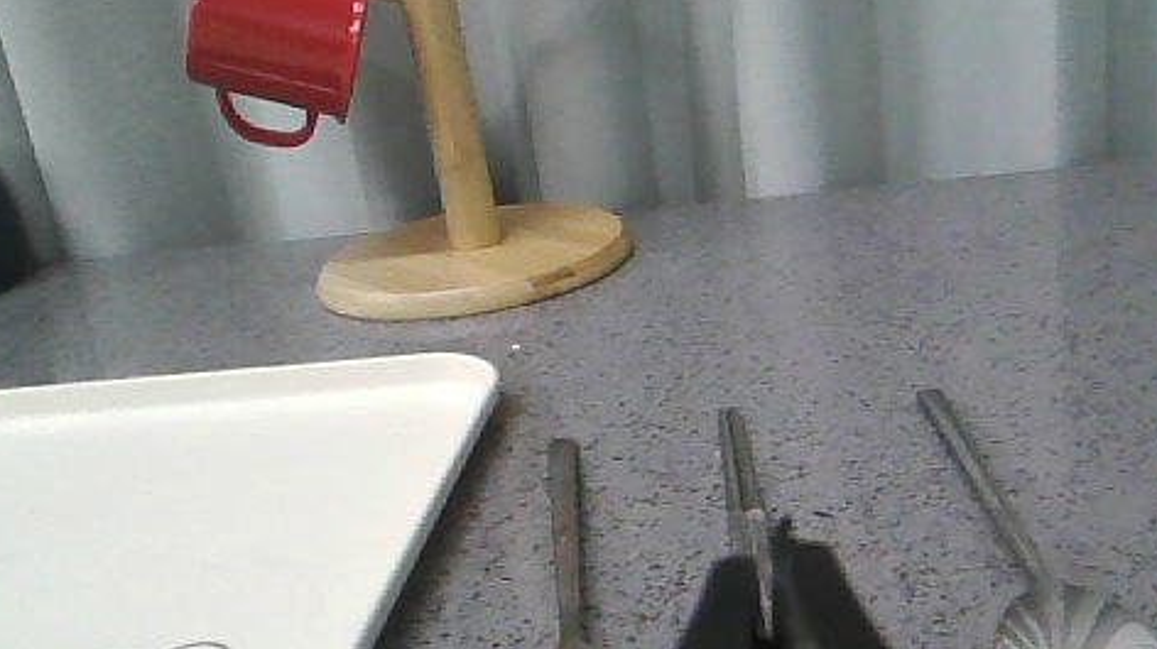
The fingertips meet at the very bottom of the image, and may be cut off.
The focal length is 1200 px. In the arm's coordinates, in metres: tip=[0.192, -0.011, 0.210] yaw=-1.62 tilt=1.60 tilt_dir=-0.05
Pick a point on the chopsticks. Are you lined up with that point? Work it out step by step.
Chopsticks: at (743, 495)
Spot straight below the gripper: below the picture
Error right in the picture ≈ -0.020 m
Error up in the picture ≈ 0.216 m
Picture right, in the arm's axes = (cos(yaw), sin(yaw)) = (cos(-1.62), sin(-1.62)) = (-0.049, -0.999)
Picture up, in the arm's axes = (-sin(yaw), cos(yaw)) = (0.999, -0.049)
Move = error right * picture right + error up * picture up = -0.020 * (-0.049, -0.999) + 0.216 * (0.999, -0.049) = (0.217, 0.009) m
Goal = tip + move = (0.192, -0.011) + (0.217, 0.009) = (0.409, -0.002) m
Distance to move = sqrt(0.217^2 + 0.009^2) = 0.217 m
Lined up (within 0.02 m)? 0.217 >= 0.02, so no
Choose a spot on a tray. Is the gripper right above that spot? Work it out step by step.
Tray: at (199, 559)
Spot straight below the gripper: below the picture
Error right in the picture ≈ -0.176 m
Error up in the picture ≈ 0.205 m
Picture right, in the arm's axes = (cos(yaw), sin(yaw)) = (cos(-1.62), sin(-1.62)) = (-0.049, -0.999)
Picture up, in the arm's axes = (-sin(yaw), cos(yaw)) = (0.999, -0.049)
Move = error right * picture right + error up * picture up = -0.176 * (-0.049, -0.999) + 0.205 * (0.999, -0.049) = (0.213, 0.166) m
Goal = tip + move = (0.192, -0.011) + (0.213, 0.166) = (0.405, 0.155) m
Distance to move = sqrt(0.213^2 + 0.166^2) = 0.270 m
Lined up (within 0.02 m)? 0.270 >= 0.02, so no
